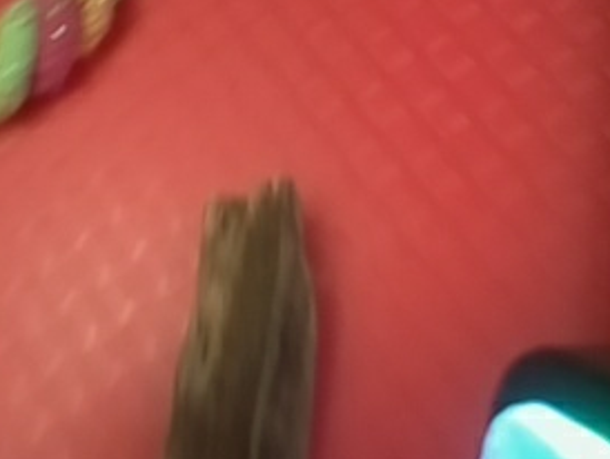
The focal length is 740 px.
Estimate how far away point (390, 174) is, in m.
0.14
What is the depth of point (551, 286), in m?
0.13
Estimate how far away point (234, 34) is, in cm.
15.3
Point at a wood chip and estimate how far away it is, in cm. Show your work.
Pixel: (243, 417)
Edge pixels: (174, 379), (313, 397)
Size in the image = √((313 - 174)² + (397 - 379)²) = 140 px
Actual size ≈ 2.4 cm
Distance from the camera = focal length · actual size / size in the image = 740 · 2.4 / 140 = 12.7 cm
